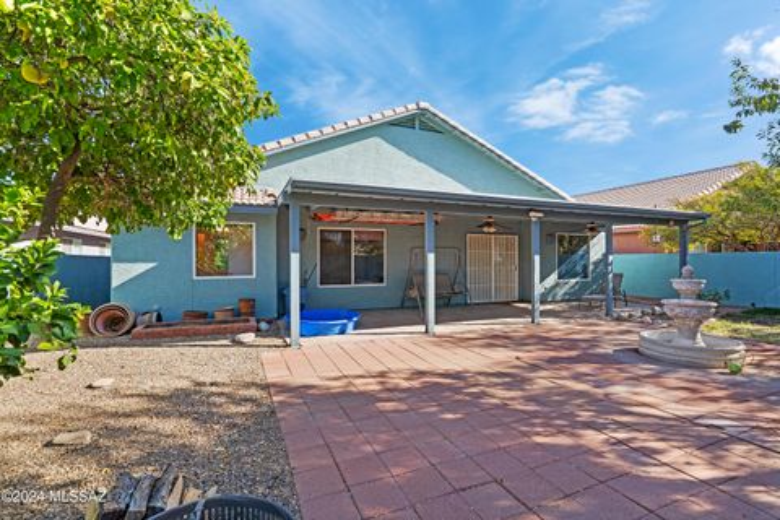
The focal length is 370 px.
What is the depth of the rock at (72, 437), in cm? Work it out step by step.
Edges: (48, 442), (92, 438)
Actual span ≈ 33.0 cm
Apparent span = sqrt((92 - 48)^2 + (442 - 438)^2) = 44 px
Depth = focal length * actual span / apparent span = 370 * 33.0 / 44 = 277.5 cm
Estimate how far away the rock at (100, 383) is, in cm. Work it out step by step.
Edges: (86, 385), (114, 382)
Actual span ≈ 30.7 cm
Apparent span = sqrt((114 - 86)^2 + (385 - 382)^2) = 28 px
Depth = focal length * actual span / apparent span = 370 * 30.7 / 28 = 405.7 cm
